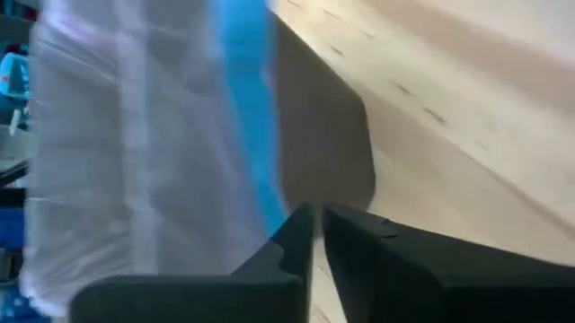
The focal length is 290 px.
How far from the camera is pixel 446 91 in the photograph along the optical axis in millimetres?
252

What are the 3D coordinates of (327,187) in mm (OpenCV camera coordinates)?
(29, 18, 221)

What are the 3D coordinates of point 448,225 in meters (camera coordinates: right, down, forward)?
(0.138, 0.054, 0.248)

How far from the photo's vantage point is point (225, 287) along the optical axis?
0.04 metres

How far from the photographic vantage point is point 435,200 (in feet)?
0.84

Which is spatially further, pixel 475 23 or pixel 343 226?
pixel 475 23

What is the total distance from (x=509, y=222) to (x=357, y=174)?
121mm

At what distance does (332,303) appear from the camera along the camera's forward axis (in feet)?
1.05

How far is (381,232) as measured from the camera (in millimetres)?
68

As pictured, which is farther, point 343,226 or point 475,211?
point 475,211

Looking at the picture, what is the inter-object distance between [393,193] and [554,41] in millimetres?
165

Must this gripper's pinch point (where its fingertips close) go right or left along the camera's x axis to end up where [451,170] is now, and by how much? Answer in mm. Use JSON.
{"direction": "right", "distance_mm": 130}

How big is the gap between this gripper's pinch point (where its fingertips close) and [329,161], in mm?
122

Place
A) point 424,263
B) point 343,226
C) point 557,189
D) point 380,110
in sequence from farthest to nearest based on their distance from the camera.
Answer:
point 380,110 > point 557,189 > point 343,226 > point 424,263

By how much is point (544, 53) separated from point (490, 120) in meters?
0.06

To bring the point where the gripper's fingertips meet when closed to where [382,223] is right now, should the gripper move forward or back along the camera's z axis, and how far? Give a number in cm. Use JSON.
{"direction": "back", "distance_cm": 3.3}

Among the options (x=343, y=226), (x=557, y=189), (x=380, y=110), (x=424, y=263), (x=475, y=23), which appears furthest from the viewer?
(x=380, y=110)

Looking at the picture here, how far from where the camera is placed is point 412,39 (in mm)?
271

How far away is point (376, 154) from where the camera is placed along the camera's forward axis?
0.956 feet

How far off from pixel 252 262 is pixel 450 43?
0.27 metres

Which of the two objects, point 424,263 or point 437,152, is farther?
point 437,152

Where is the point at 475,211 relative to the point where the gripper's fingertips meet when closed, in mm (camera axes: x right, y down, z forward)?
(143, 21, 127)

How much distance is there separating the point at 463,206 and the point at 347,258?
0.22 meters

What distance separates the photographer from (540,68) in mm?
211

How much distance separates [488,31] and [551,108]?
77 millimetres

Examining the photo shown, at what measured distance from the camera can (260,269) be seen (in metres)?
0.06

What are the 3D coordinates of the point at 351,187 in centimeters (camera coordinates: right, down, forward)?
(5.5, 2.1, 25.3)
